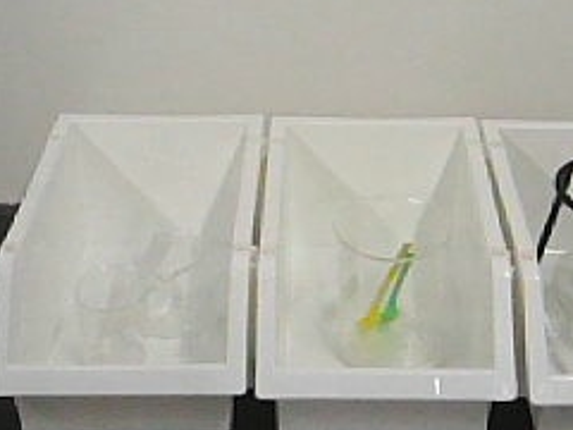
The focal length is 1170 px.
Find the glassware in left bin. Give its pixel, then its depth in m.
(115, 314), 0.824 m
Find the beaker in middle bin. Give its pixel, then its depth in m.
(378, 247), 0.894 m
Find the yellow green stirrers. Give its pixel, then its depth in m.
(385, 309), 0.807 m
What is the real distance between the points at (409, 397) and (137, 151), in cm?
29.6
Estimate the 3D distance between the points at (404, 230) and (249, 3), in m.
0.210
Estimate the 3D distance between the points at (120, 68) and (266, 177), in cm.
18.0
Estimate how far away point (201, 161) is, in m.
0.882
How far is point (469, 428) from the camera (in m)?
0.725
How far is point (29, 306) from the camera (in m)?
0.726
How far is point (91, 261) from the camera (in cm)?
90.0
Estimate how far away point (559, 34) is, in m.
0.909
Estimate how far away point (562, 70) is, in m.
0.924
